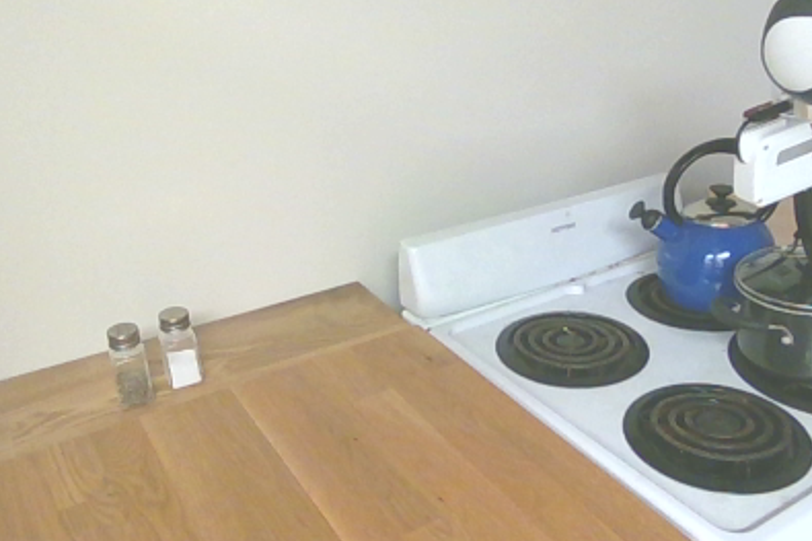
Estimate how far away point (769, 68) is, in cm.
70.3
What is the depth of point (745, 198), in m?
0.837
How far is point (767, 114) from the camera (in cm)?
81.5
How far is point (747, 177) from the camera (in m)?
0.825
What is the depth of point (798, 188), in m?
0.843
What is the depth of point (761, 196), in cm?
82.9
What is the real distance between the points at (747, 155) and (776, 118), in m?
0.047
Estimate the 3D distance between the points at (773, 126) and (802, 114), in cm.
2.8
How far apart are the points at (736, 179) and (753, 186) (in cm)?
2.2
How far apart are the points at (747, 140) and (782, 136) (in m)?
0.033
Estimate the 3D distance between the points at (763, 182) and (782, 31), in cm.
18.6
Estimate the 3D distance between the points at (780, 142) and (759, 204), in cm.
6.4
